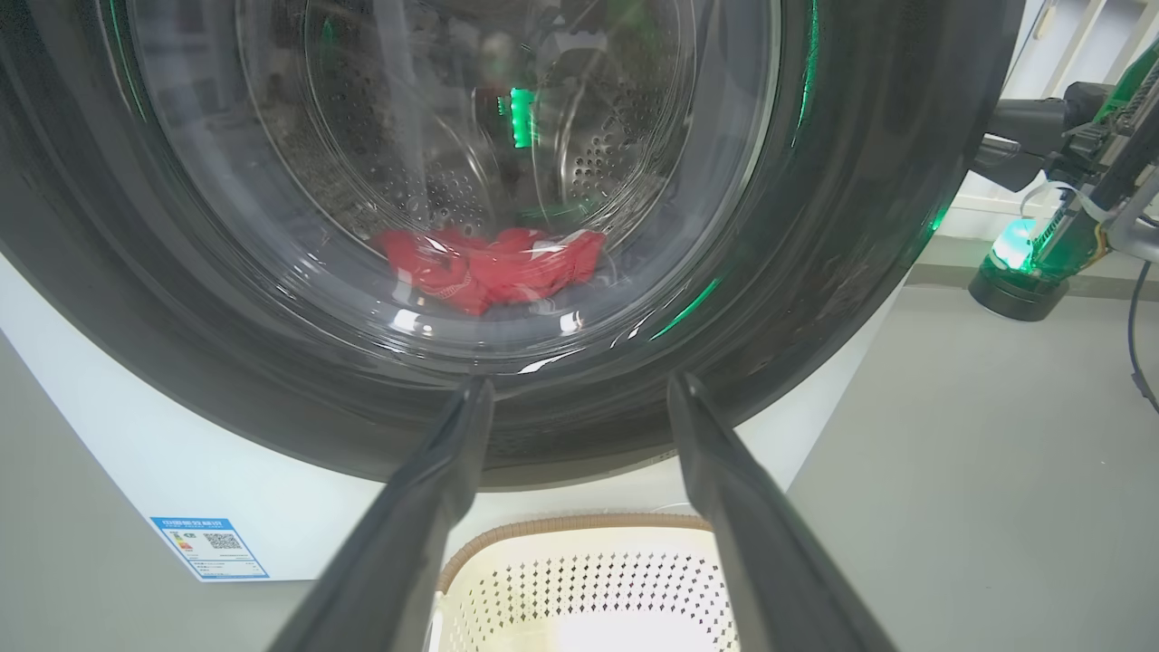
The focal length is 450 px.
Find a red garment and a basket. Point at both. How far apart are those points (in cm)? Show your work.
Red garment: at (512, 270), depth: about 32.0 cm
Basket: at (581, 582), depth: about 41.8 cm
Gap across the image: about 29.0 cm
Depth gap = 41.8 - 32.0 = 9.8 cm
Total distance = sqrt(gap across the image^2 + depth gap^2) = sqrt(29.0^2 + 9.8^2) = 30.6 cm
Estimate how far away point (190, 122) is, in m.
0.218
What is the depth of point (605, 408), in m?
0.289
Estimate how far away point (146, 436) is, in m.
0.302
